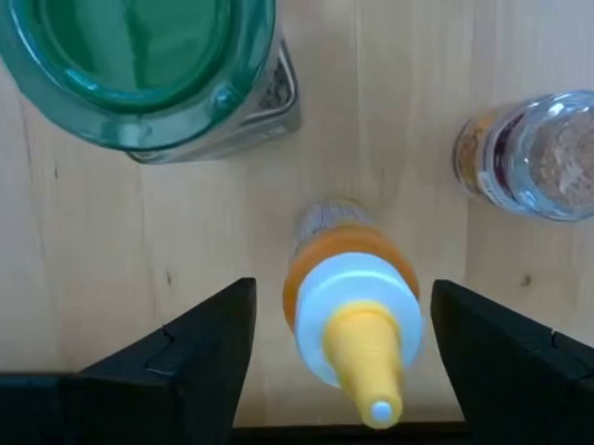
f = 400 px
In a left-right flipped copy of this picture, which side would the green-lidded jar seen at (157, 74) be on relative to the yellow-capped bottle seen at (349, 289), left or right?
right

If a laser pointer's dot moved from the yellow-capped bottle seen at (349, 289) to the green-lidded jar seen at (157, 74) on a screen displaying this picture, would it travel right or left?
left

